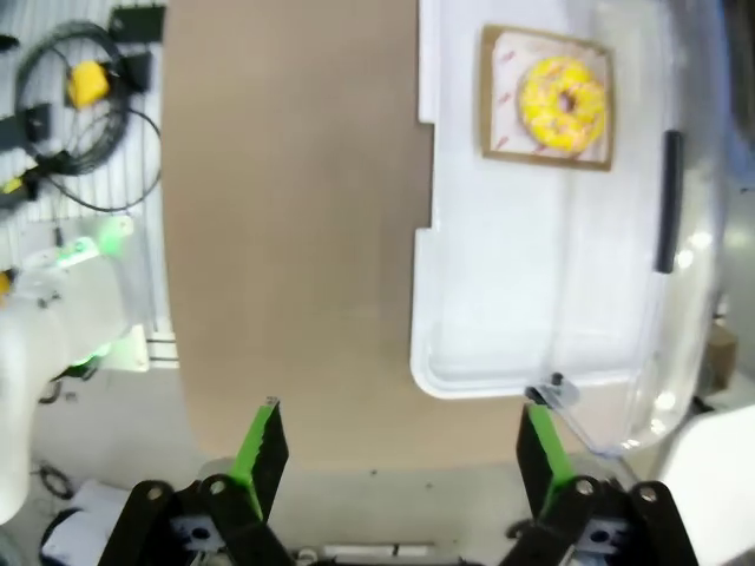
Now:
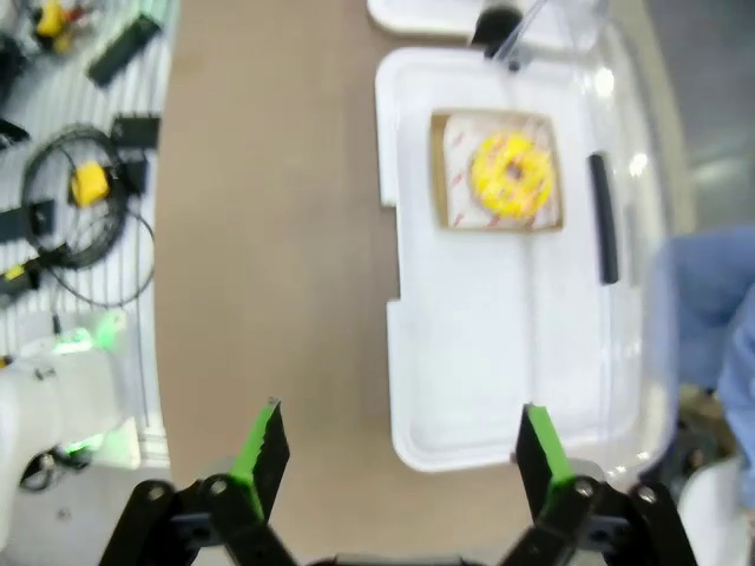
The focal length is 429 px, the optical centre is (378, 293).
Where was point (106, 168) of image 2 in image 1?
[105, 64]
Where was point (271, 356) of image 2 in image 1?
[290, 277]
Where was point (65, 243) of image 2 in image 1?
[64, 149]
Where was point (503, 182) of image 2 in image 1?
[555, 112]
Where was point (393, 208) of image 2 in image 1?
[431, 125]
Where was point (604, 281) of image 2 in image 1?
[658, 269]
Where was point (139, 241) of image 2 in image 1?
[144, 139]
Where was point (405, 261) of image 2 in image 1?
[440, 185]
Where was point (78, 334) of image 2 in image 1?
[81, 243]
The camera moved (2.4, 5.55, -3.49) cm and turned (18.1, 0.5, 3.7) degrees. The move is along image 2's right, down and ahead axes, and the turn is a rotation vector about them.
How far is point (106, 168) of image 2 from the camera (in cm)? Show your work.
Same point in image 1: (105, 64)
Lens distortion: too large to triangulate
Depth ≈ 54.3 cm
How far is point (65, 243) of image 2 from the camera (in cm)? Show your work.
Same point in image 1: (64, 149)
Lens distortion: too large to triangulate
Depth ≈ 54.0 cm
